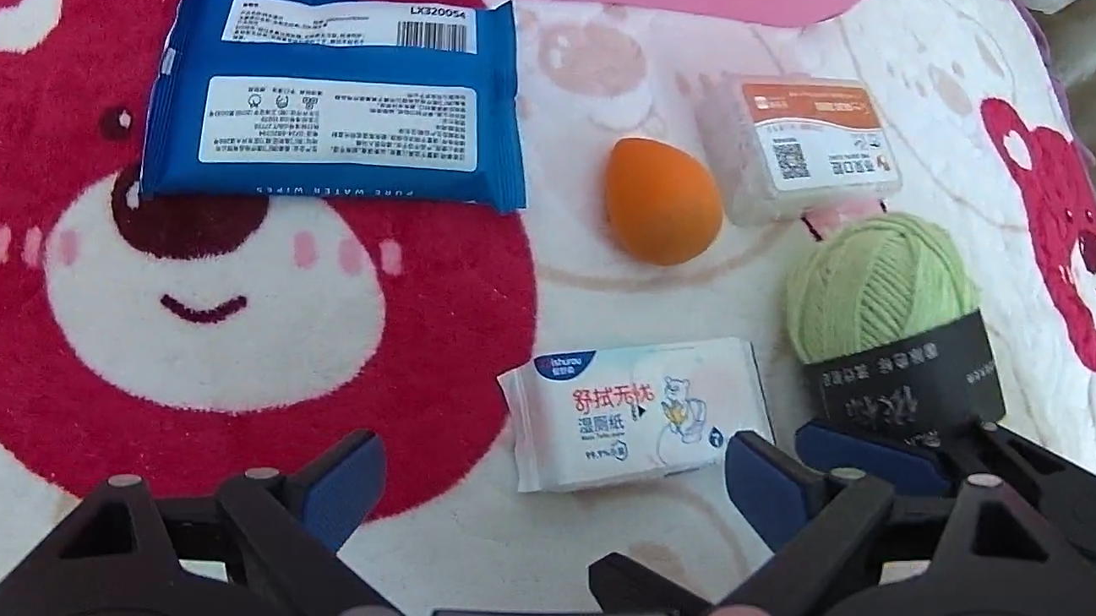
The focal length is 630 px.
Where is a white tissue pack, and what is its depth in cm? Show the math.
Pixel: (634, 415)
Edges: (626, 348), (648, 478)
Size in the image = sqrt((648 - 626)**2 + (478 - 348)**2) = 132 px
Physical size ~ 4.2 cm
Distance = focal length * physical size / size in the image = 630 * 4.2 / 132 = 20.0 cm
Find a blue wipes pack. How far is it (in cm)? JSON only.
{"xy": [339, 112], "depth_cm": 18.6}
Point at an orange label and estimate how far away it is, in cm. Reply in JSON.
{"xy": [808, 156], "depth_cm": 23.9}
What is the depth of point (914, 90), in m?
0.32
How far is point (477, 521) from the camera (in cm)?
18.6
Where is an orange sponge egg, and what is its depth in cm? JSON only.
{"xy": [659, 199], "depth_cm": 21.2}
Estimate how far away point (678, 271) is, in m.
0.24
